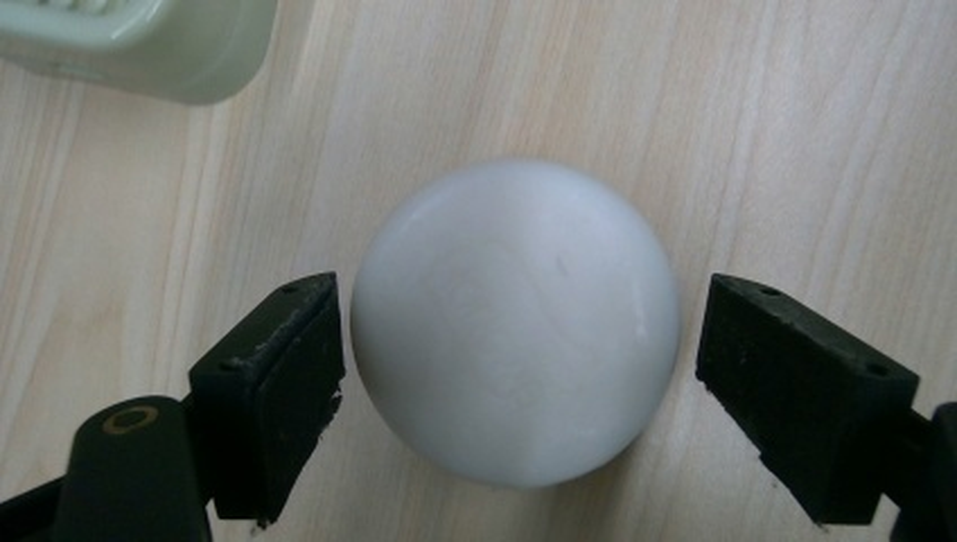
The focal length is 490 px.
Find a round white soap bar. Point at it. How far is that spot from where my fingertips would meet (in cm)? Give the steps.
Where the fingertips would meet: at (520, 303), depth ≈ 11.4 cm
Round white soap bar: at (515, 299), depth ≈ 9.1 cm
Forward = object depth - fingertip depth = 9.1 - 11.4 = -2.3 cm
Right of the fingertips ≈ -0.3 cm
Down from the fingertips ≈ -0.2 cm
Distance = √(forward² + right² + down²) = √((-2.3)² + (-0.3)² + (-0.2)²) = 2.3 cm
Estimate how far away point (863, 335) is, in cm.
11.9
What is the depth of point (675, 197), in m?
0.123
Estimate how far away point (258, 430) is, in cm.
6.6
